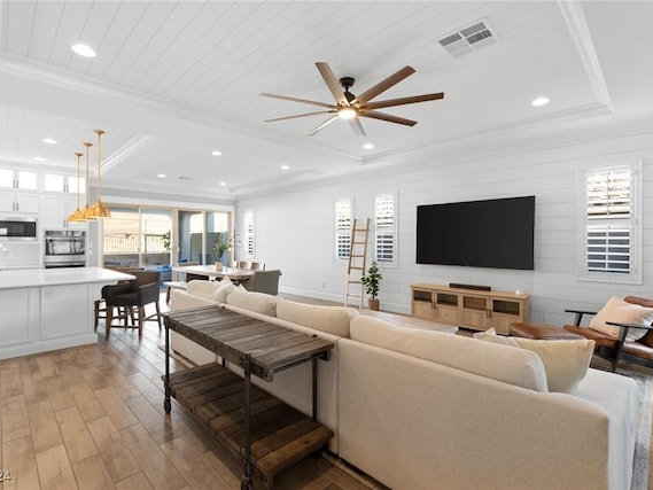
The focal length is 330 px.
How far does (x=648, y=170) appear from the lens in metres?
4.17

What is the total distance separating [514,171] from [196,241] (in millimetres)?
8255

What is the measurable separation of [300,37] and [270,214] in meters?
6.86

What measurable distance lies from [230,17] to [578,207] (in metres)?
4.76

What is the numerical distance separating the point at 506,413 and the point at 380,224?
216 inches

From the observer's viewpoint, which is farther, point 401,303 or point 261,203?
point 261,203

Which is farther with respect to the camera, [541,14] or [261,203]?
[261,203]

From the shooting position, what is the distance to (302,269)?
27.5 feet

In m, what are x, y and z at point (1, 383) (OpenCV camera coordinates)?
(-3.09, 1.32, 3.05)

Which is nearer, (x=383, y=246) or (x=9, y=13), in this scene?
(x=9, y=13)

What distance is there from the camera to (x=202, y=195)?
9492 millimetres

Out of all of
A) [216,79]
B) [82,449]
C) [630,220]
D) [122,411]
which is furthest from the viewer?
[630,220]

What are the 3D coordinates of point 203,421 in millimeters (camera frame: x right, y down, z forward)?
(-806, 1155, 2152)

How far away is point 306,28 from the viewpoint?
2455 mm

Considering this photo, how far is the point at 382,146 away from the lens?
5.45 meters

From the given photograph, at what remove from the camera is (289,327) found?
7.79ft

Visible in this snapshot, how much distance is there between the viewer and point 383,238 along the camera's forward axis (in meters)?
6.76

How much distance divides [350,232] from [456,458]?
19.3 feet

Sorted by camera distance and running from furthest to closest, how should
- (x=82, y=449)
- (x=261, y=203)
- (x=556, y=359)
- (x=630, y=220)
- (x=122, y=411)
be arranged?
(x=261, y=203)
(x=630, y=220)
(x=122, y=411)
(x=82, y=449)
(x=556, y=359)

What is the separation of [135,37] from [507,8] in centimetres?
270

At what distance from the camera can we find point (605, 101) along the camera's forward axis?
12.0ft

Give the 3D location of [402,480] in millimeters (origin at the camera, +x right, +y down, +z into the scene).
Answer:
(397, 1248, 1790)

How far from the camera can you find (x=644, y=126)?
13.7 ft
